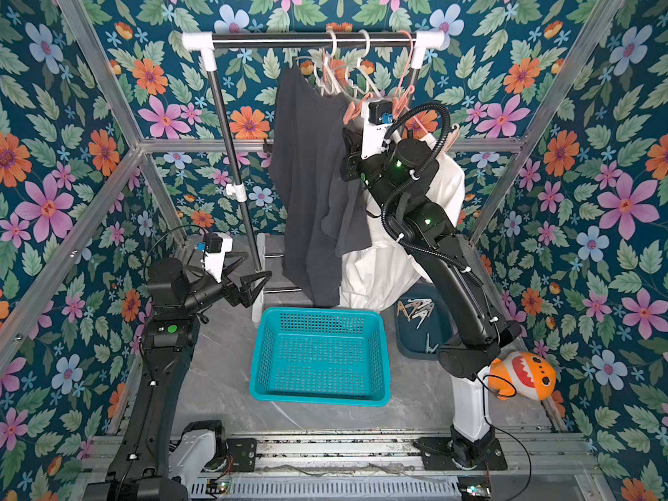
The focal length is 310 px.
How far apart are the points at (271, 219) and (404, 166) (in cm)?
81.2
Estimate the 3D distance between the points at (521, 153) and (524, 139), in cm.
4.2
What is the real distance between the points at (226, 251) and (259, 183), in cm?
54.8
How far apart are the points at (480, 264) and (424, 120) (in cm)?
61.7
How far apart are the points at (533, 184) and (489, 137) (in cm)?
20.1
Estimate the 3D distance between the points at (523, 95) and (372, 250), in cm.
61.4
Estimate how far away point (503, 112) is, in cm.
88.9
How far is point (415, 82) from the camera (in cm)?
61.7
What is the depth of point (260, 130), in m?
0.926
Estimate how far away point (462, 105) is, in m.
0.869
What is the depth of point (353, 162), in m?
0.550
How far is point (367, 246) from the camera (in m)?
0.749
